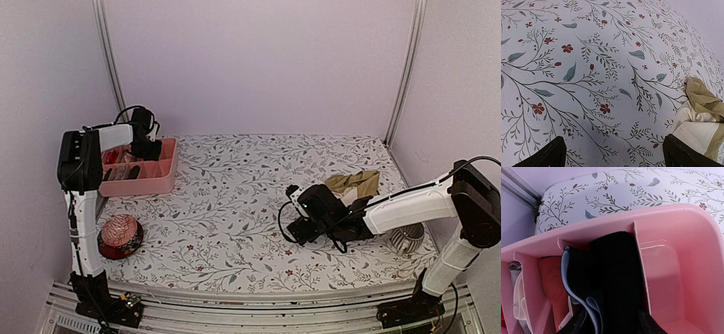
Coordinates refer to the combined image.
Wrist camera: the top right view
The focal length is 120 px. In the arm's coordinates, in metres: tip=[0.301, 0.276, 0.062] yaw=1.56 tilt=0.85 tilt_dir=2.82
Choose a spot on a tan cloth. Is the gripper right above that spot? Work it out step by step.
Tan cloth: pixel (703, 115)
Spot straight below the gripper: (600, 137)
Gap right in the image ~ 0.205 m
Gap up in the image ~ 0.016 m
Image right, in the arm's axes = (cos(yaw), sin(yaw)) = (cos(1.56), sin(1.56)) = (0.011, 1.000)
Image up, in the arm's axes = (-sin(yaw), cos(yaw)) = (-1.000, 0.011)
Move = gap right * image right + gap up * image up = 0.205 * (0.011, 1.000) + 0.016 * (-1.000, 0.011) = (-0.014, 0.205) m
New position = tip + move = (0.301, 0.276) + (-0.014, 0.205) = (0.287, 0.481) m
Distance to move = sqrt((-0.014)**2 + 0.205**2) = 0.205 m
Lined up (within 0.02 m)? 0.205 >= 0.02, so no
